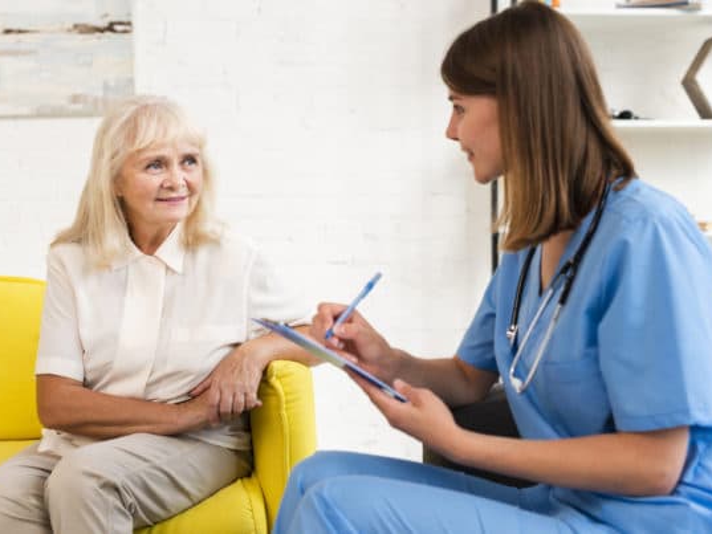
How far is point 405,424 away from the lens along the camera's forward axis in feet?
4.10

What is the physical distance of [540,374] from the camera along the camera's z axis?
1330 millimetres

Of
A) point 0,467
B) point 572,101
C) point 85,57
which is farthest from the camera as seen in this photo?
point 85,57

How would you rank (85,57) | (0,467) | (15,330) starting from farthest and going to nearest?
(85,57) > (15,330) > (0,467)

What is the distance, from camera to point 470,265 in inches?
119

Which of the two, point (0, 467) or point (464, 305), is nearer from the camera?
point (0, 467)

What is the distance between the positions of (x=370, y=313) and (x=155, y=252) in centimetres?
122

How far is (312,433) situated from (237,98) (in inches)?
56.8

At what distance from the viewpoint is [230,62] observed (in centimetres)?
293

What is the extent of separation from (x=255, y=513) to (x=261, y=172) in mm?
1458

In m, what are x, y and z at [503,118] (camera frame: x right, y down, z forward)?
(0.21, -0.21, 1.27)

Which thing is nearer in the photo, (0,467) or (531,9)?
(531,9)

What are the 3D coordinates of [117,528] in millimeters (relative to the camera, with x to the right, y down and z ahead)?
(-424, 464, 1599)

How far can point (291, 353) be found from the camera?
1.89 meters

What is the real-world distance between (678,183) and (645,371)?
2.06m

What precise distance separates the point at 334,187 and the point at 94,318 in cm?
126

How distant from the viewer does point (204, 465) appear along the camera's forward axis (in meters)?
1.78

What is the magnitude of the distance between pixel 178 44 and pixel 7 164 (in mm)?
683

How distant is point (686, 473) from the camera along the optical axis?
1177 mm

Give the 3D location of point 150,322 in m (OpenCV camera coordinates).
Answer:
(-0.43, 0.12, 1.88)

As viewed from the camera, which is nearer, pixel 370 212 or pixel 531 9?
pixel 531 9

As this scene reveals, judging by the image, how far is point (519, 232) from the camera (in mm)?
1282

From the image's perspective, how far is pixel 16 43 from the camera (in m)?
2.89
